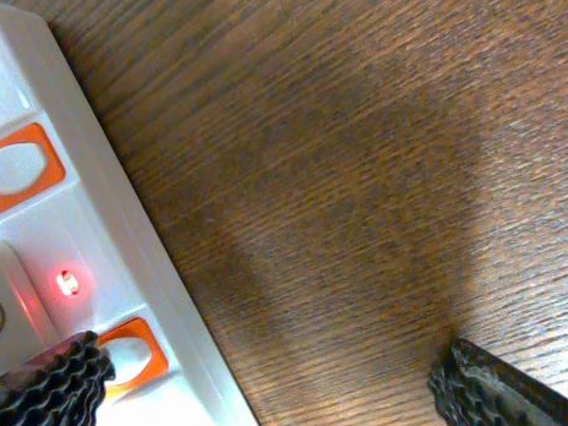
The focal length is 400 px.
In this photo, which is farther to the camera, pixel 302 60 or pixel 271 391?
pixel 271 391

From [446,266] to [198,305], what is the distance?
0.070 meters

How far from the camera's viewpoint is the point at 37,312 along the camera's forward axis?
0.092m

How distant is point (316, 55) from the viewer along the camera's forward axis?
0.095 m

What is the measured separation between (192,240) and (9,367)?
0.171ft

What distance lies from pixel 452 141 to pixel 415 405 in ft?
0.224

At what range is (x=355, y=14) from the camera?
9.1cm

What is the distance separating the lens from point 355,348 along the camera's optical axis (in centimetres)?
10.6

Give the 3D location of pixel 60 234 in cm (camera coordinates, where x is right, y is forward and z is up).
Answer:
(-5.6, 9.7, -0.5)

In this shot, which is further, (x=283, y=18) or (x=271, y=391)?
(x=271, y=391)

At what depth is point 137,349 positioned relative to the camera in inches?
3.90

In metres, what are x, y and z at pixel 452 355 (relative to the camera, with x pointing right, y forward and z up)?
(0.039, 0.093, -0.033)

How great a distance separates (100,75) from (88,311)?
6.7cm

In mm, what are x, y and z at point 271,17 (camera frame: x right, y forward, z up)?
(-3, 97, 48)

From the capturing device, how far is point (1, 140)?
0.317 feet

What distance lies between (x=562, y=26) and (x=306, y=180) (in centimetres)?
6.2

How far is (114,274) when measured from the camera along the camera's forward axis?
0.098 meters

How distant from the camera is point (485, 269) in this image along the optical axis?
0.305ft

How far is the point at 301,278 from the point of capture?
0.107m

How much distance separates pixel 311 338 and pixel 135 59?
0.301ft
